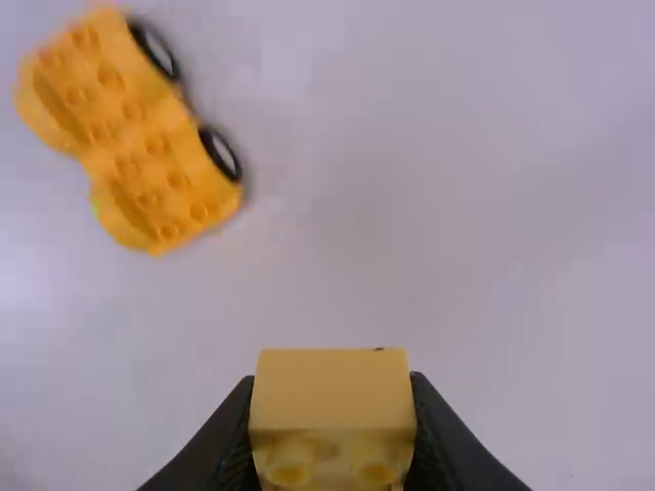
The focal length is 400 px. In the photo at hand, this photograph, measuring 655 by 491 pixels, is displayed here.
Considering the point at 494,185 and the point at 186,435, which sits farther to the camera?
the point at 186,435

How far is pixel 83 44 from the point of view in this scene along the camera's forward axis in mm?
162

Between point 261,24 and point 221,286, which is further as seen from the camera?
point 221,286

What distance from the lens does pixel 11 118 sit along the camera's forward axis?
0.627 feet

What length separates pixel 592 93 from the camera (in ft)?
0.602

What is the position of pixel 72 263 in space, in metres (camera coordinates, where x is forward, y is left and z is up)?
(0.209, 0.135, -0.007)

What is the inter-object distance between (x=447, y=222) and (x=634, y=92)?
0.334ft

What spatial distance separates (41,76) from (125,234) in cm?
7.2

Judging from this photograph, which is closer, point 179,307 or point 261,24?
point 261,24

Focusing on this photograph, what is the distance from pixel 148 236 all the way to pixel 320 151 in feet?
0.288

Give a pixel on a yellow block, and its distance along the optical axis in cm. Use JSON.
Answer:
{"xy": [334, 393], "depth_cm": 8.1}

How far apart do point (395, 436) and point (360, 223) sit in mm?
135

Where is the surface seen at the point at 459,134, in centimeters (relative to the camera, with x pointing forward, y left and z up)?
(18.9, -6.2, 5.5)

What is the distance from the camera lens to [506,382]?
222 millimetres

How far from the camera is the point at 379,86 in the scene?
18.5 centimetres

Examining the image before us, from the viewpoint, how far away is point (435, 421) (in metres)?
0.069

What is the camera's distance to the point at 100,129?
0.169m

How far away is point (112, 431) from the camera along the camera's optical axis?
0.774ft
